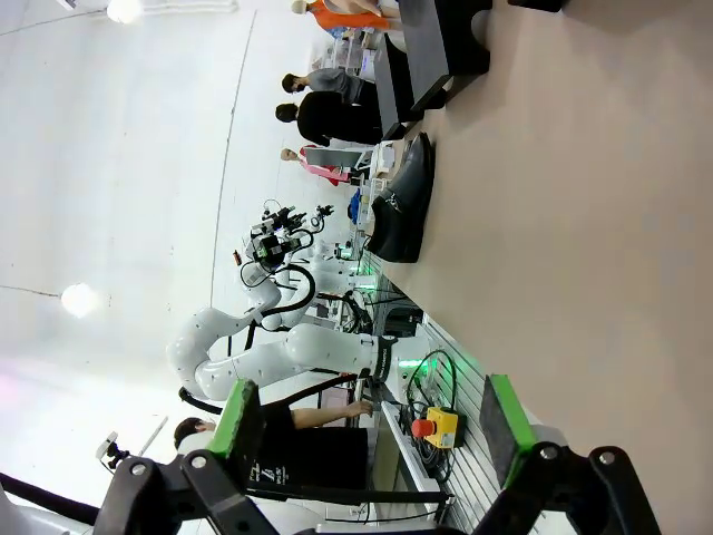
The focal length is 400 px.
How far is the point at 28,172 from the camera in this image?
3.780 m

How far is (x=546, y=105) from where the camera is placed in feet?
1.155

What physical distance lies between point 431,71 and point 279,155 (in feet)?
14.807

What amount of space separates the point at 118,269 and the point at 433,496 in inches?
190.46

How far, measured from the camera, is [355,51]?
4.403 m

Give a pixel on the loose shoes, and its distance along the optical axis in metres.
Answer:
(401, 205), 0.775 metres

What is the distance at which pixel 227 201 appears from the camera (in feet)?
15.505

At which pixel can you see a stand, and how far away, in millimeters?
(440,46), 511 millimeters

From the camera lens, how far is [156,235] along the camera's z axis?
4454 millimetres

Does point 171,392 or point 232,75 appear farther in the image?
point 232,75

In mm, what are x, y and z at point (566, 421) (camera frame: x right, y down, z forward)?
(164, 115, 274)

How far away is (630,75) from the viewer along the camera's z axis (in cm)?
22.4

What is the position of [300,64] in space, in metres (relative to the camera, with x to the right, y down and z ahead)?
(-0.722, -2.662, 4.576)

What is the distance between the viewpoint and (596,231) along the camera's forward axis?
0.888 ft

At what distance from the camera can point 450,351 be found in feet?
3.100

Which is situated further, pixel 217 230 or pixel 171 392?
pixel 217 230

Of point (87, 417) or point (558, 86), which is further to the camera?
point (87, 417)

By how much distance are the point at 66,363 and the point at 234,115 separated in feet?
12.199

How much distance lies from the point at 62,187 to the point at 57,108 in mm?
1048
